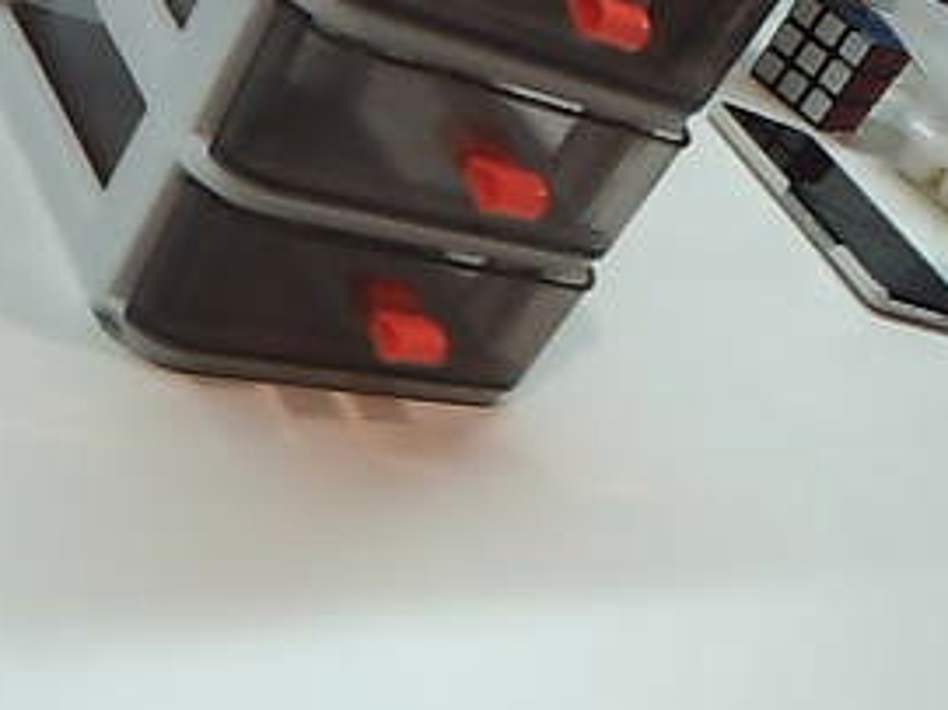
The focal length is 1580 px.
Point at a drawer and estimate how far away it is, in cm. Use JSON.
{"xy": [337, 120], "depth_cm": 37.0}
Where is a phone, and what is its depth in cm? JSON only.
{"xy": [788, 159], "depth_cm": 80.6}
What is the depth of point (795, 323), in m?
0.662
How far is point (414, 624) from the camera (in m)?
0.372
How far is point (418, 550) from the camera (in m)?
0.394
